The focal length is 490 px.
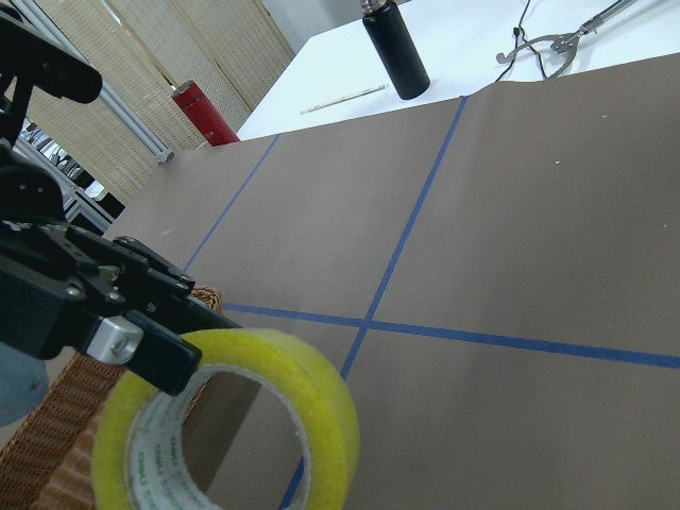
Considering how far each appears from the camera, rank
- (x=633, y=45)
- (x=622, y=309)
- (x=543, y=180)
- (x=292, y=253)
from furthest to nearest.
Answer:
(x=633, y=45) → (x=292, y=253) → (x=543, y=180) → (x=622, y=309)

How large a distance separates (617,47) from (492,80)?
205 millimetres

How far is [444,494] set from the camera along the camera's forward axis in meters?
0.382

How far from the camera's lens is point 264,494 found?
0.464 metres

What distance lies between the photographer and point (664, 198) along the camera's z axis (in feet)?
1.483

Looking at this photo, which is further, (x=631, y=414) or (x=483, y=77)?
(x=483, y=77)

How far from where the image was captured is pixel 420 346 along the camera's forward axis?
48.4cm

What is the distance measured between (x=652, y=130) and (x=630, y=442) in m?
0.335

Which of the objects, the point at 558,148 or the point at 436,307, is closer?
the point at 436,307

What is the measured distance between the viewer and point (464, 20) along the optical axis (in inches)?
43.80

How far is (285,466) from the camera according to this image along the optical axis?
47.3cm

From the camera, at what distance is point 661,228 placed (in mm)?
434

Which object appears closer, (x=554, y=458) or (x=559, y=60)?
(x=554, y=458)

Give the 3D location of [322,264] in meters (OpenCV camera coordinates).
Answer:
(-0.024, 0.014, 0.647)

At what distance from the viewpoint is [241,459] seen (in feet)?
1.659

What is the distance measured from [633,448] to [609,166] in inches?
11.55

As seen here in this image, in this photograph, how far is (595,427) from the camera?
35.9 centimetres

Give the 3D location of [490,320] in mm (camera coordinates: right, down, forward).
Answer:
(141, 63, 462)

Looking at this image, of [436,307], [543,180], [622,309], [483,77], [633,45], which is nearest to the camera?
[622,309]

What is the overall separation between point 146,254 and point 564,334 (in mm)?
338

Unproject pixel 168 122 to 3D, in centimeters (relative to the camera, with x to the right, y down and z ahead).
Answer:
(-59.6, -45.3, 169.8)

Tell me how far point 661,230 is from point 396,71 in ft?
2.187

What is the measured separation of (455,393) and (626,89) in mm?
413
